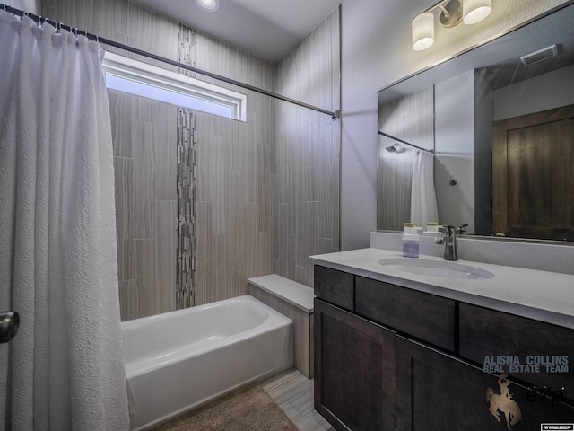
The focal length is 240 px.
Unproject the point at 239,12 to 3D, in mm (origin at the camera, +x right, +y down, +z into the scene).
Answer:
(-374, -1584, 1837)

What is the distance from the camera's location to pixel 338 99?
185 cm

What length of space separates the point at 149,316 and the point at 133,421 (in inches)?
29.4

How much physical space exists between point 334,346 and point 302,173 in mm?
1440

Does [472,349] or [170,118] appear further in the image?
[170,118]

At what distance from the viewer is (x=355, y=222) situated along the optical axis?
172cm

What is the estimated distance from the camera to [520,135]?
1.00 m

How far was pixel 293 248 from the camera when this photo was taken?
2244 mm

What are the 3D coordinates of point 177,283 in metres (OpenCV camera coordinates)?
(-0.91, 0.56, 1.95)

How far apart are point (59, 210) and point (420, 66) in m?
1.93

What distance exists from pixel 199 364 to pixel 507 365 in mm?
1394

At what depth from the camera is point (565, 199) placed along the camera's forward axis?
0.89m

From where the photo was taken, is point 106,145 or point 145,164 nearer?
point 106,145

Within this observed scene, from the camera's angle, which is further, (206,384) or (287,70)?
(287,70)

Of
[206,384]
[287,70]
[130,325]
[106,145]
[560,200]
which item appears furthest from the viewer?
[287,70]

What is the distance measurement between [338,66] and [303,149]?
2.25 ft

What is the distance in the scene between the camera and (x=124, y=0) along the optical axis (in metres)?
1.75

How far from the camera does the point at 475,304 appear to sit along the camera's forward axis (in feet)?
2.18

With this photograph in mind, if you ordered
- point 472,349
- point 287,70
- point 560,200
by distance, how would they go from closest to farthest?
point 472,349, point 560,200, point 287,70

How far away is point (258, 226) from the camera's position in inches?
93.9

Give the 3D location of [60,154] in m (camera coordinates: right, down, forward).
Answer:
(-0.93, -0.25, 0.97)

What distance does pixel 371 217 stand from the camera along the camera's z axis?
5.28ft

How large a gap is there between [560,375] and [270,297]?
1680 mm
